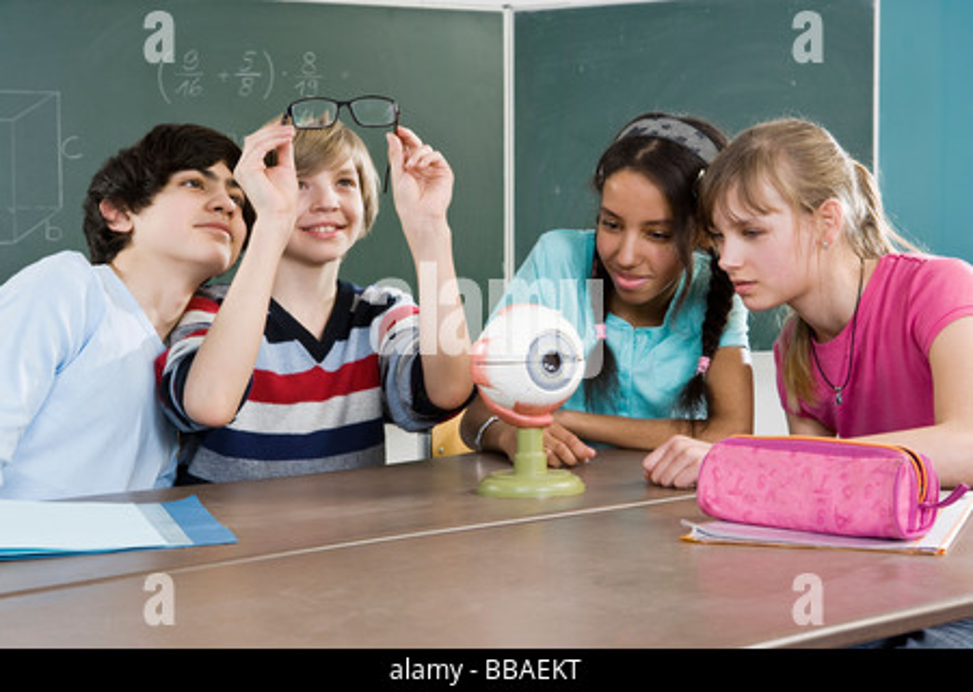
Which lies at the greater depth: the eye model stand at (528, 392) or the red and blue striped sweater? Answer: the red and blue striped sweater
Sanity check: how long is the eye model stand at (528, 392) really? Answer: 0.19 metres
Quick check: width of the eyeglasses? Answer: 0.12 metres
